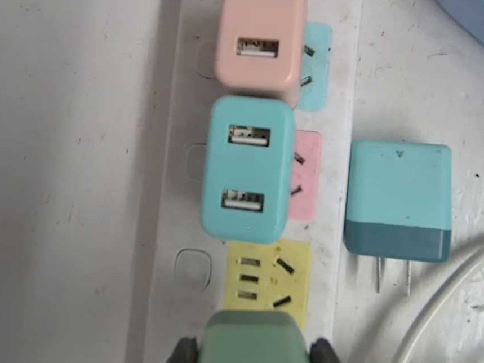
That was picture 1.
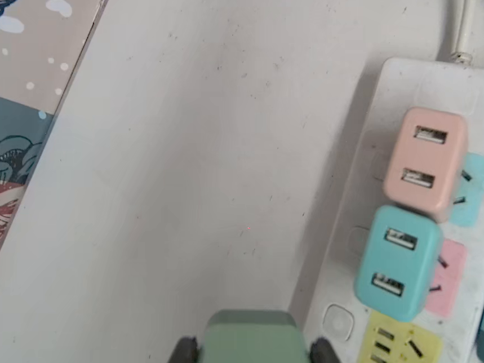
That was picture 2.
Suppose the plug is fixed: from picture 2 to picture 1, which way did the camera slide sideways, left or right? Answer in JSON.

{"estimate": "right"}

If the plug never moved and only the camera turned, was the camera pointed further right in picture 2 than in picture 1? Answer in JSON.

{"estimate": "no"}

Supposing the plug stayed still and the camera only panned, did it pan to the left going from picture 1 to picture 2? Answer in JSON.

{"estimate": "yes"}

